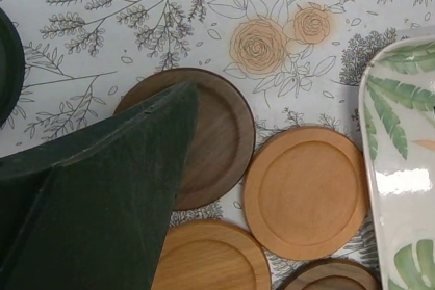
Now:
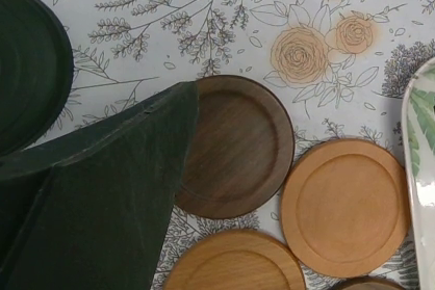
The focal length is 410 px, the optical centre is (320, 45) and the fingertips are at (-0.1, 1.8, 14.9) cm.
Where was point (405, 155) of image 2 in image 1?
[363, 140]
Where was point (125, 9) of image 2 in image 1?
[78, 4]
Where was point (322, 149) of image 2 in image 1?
[282, 137]
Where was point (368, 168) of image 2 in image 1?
[328, 154]
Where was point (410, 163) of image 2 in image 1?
[368, 148]
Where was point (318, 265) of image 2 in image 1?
[282, 250]
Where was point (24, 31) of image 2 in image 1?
out of view
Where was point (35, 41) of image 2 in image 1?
out of view
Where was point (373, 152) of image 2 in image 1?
[332, 138]
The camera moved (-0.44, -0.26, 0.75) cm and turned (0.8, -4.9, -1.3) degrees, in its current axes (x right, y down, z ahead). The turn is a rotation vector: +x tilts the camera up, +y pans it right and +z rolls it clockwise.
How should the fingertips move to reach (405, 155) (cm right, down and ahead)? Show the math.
Same point in image 1: (363, 140)
Lens distortion: small
Without the rotation = (363, 140) rotated by (-0.8, 4.9, 1.3) degrees = (397, 149)
Shift in x = 397 - 405 = -8 px, too small to triangulate
Estimated depth ~ 26.9 cm
Right of the camera = (x - centre x) * depth / focal length = (405 - 320) * 26.9 / 410 = 5.6 cm
Down from the camera = (y - centre y) * depth / focal length = (155 - 45) * 26.9 / 410 = 7.2 cm
From the fingertips = (right, down, depth) - fingertips = (5.6, 7.2, 26.9) - (-0.1, 1.8, 14.9) = (5.7, 5.4, 12.0) cm
If I closed now, would that point be between the fingertips? no
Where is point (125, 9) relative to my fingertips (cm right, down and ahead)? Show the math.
Same point in image 1: (78, 4)
Lens distortion: small
Without the rotation = (78, 4) rotated by (-0.8, 4.9, 1.3) degrees = (124, 7)
Shift in y = 7 - 9 = -2 px, too small to triangulate
Estimated depth ~ 25.8 cm
Right of the camera = (x - centre x) * depth / focal length = (125 - 320) * 25.8 / 410 = -12.3 cm
Down from the camera = (y - centre y) * depth / focal length = (9 - 45) * 25.8 / 410 = -2.3 cm
From the fingertips = (right, down, depth) - fingertips = (-12.3, -2.3, 25.8) - (-0.1, 1.8, 14.9) = (-12.2, -4.1, 10.9) cm
If I closed now, would that point be between the fingertips? no
